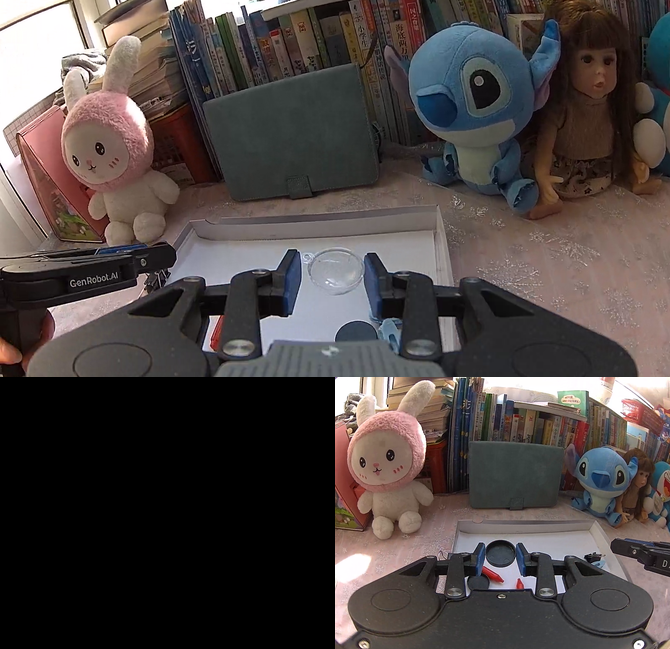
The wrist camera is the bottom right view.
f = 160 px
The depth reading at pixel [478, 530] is 11.4 inches.
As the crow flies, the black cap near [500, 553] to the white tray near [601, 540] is 9.9 inches.
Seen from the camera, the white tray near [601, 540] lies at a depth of 11.2 inches.
